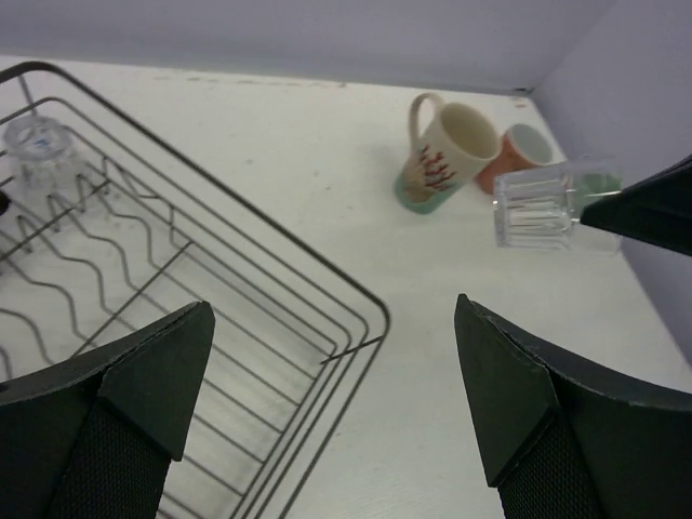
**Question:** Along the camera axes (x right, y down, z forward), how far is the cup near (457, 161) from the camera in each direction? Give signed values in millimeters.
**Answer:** (126, -122, 506)

